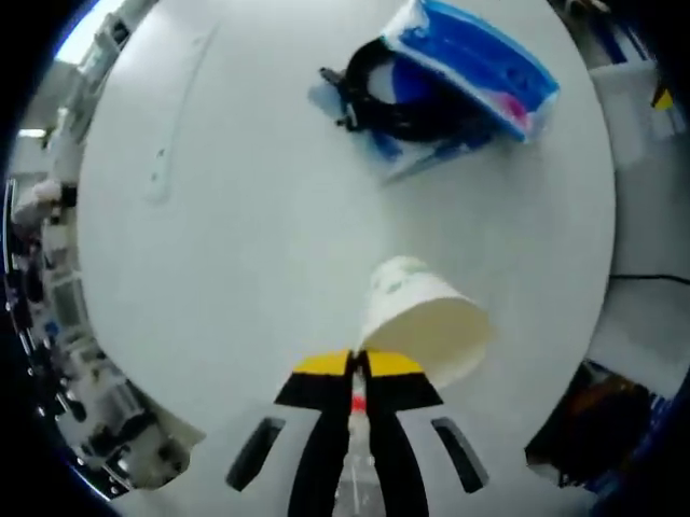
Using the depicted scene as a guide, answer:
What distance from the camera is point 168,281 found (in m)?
0.220

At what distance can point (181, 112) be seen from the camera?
185 millimetres

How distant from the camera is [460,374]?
0.108 m

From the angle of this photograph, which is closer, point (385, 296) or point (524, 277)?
point (385, 296)

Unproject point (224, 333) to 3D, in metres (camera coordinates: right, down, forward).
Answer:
(-0.147, 0.090, 0.219)

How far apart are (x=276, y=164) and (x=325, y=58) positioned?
0.121 meters

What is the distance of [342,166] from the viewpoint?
0.178 meters

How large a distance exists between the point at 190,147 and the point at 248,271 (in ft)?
0.539

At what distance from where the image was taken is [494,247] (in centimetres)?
17.3

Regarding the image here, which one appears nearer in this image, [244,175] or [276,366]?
[244,175]

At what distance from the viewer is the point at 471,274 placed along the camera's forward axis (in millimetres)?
179

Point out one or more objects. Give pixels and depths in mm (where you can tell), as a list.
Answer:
- clear bottle (356, 474)
- white table (248, 269): 202 mm

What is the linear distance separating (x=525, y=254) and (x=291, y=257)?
215mm

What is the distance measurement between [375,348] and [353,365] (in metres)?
0.016

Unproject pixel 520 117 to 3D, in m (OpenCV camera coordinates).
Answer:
(0.121, -0.100, 0.112)

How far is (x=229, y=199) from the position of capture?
0.194 m

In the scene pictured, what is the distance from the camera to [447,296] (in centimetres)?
10.2

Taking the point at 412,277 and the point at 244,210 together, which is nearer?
the point at 412,277
